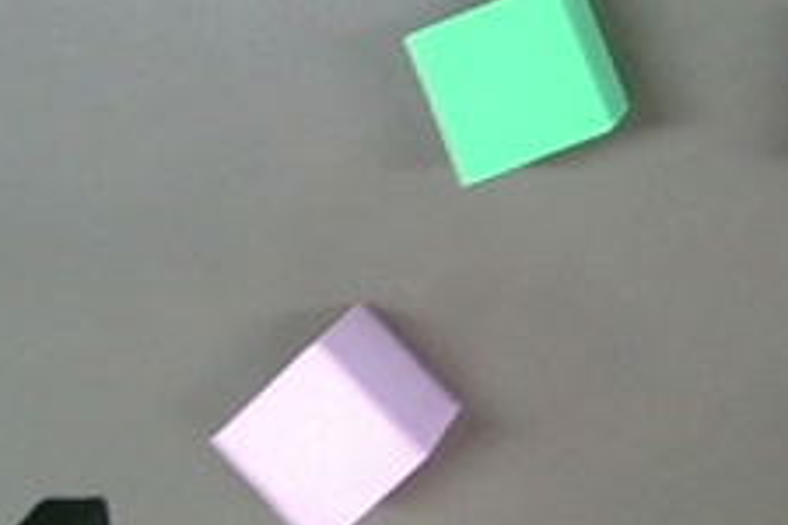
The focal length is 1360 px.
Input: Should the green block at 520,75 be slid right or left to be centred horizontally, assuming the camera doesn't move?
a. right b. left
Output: b
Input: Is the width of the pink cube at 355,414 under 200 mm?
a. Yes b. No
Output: a
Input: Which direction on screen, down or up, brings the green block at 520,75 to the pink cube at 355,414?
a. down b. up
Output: a
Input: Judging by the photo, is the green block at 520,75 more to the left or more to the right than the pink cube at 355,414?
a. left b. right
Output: b
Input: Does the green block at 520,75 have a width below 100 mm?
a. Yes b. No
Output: a
